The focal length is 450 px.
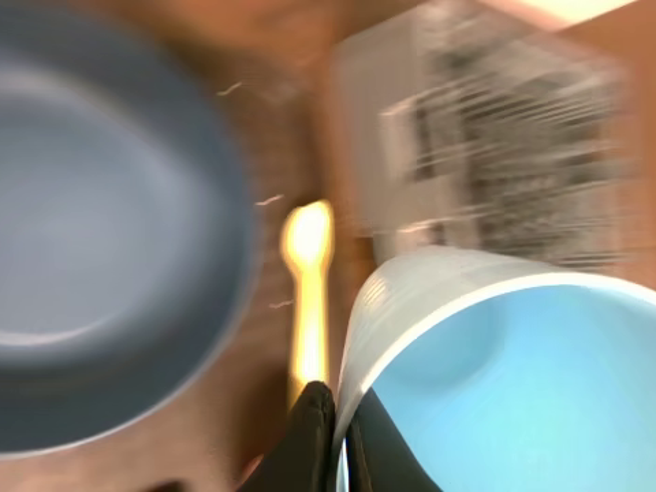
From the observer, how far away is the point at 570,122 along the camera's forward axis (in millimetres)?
634

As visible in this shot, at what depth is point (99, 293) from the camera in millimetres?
250

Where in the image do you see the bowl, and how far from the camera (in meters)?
[43, 219], 0.234 meters

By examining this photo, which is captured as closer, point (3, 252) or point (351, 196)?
point (3, 252)

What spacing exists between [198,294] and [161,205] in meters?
0.060

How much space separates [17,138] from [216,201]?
106 mm

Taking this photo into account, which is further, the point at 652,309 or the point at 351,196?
the point at 351,196

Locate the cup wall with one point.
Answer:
(548, 383)

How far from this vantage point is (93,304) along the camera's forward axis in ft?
0.813

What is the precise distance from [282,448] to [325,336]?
30.1 centimetres

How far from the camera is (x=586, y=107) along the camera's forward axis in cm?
64.3

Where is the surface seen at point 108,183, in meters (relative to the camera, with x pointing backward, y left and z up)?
(-0.257, 0.127, 0.036)

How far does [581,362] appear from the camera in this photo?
0.349 ft

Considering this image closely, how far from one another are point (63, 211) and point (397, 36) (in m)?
0.263

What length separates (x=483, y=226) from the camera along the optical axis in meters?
0.534

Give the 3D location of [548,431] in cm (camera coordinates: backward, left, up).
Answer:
(-11.4, -5.7, -4.8)

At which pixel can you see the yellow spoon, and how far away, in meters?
(306, 267), 0.346 meters

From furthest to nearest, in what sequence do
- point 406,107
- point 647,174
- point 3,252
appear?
point 647,174 > point 406,107 > point 3,252

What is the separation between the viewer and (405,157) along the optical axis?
1.160 ft

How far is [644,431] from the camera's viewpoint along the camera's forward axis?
0.094 m
